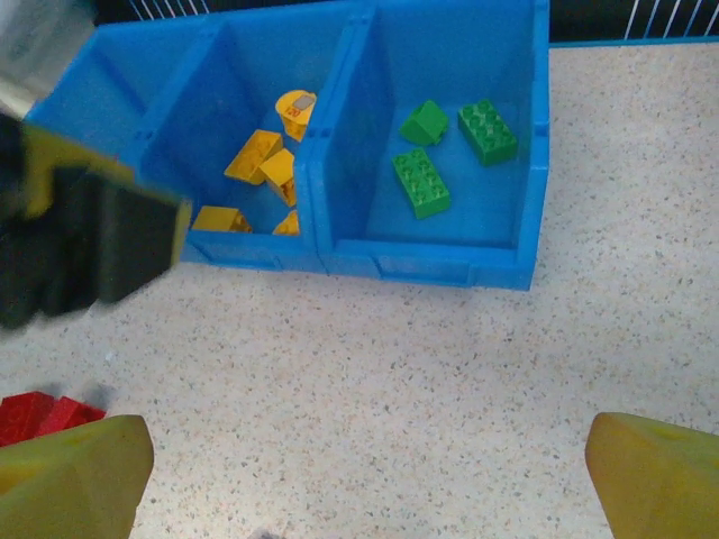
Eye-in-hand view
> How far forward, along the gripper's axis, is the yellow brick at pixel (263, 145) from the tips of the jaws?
391 mm
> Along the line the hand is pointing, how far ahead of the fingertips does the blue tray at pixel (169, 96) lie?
333 mm
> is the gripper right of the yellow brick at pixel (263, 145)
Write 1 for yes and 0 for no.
1
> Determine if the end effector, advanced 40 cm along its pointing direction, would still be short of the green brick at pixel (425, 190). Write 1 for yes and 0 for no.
0
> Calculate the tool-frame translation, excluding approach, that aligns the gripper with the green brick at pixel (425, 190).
52 mm to the right and 31 mm down
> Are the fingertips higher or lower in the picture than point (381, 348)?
lower
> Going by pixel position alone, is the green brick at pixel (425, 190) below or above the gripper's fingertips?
above
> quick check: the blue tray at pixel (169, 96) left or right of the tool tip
left
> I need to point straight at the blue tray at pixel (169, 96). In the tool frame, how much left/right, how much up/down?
167 mm to the left and 44 mm up
